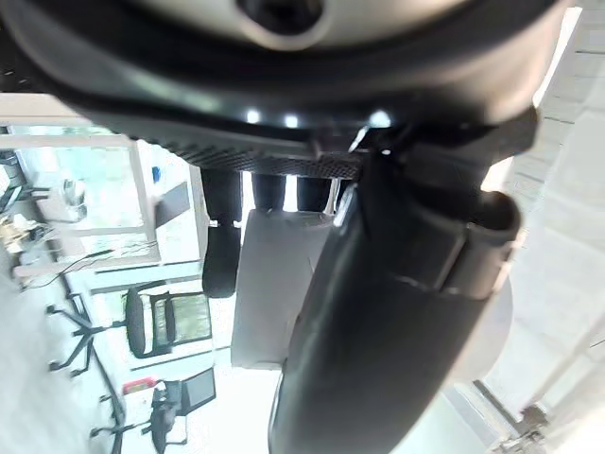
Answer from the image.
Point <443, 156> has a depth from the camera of 5.7 cm.
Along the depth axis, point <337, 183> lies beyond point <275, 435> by 3.9 cm.
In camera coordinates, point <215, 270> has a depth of 12.8 cm.
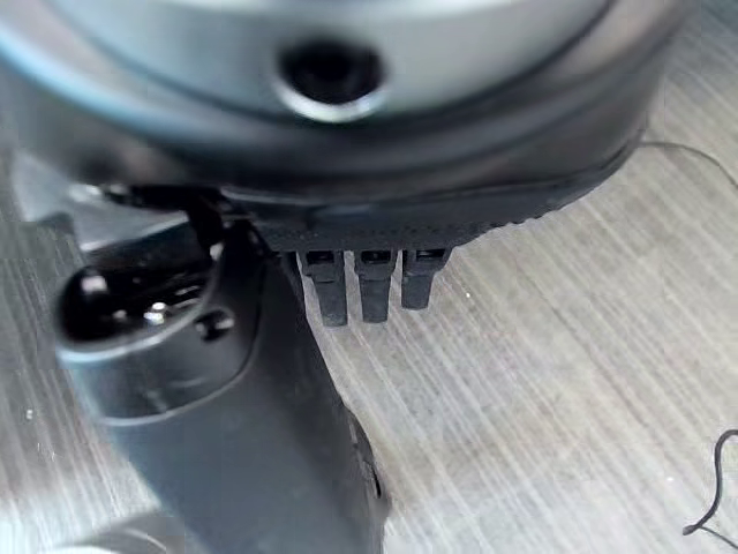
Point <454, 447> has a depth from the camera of 55.3 cm.
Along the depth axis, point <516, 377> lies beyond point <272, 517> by 49.7 cm.
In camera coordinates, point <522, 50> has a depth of 4.7 cm.
